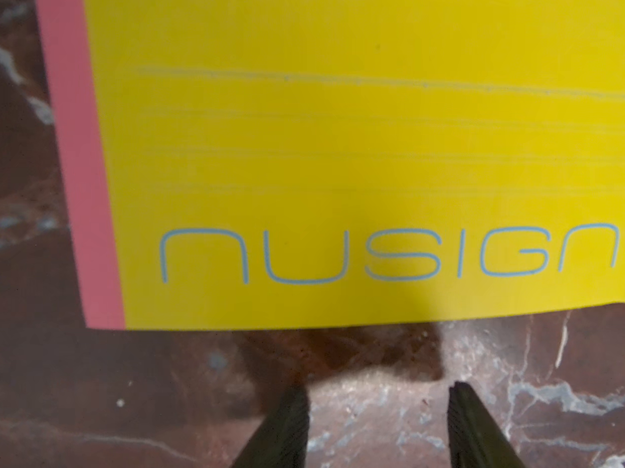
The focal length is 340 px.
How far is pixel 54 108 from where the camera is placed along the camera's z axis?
0.266 ft

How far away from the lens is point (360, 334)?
0.319ft

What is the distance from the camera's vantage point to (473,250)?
8.2 centimetres

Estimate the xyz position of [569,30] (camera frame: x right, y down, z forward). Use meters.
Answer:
(0.061, -0.046, 0.068)

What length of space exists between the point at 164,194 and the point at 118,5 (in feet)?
0.119

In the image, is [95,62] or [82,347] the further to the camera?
[82,347]

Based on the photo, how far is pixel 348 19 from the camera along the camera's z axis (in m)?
0.071

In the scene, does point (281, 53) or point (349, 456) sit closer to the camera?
point (281, 53)

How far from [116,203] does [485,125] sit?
0.087 meters

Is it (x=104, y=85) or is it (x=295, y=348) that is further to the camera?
(x=295, y=348)

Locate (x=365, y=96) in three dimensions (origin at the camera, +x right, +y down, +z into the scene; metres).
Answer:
(0.012, -0.029, 0.075)

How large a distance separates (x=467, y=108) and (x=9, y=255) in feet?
0.370

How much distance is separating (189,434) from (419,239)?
0.270ft

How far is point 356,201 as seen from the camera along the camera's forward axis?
0.080m

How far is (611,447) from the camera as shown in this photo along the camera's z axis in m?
0.106

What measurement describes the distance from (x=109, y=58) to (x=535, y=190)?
101 millimetres

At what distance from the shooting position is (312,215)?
0.082 meters

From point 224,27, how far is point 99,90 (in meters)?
0.029

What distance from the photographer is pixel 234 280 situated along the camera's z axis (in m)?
0.087

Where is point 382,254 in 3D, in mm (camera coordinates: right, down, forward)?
(18, 5, 83)

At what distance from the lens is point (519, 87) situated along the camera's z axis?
0.072m
